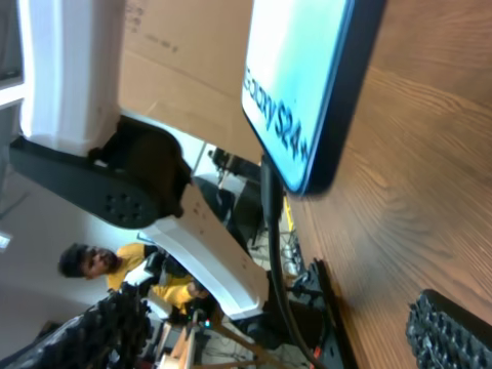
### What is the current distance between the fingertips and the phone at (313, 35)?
Roughly 0.071 m.

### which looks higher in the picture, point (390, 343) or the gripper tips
The gripper tips.

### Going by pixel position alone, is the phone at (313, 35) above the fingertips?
Yes.

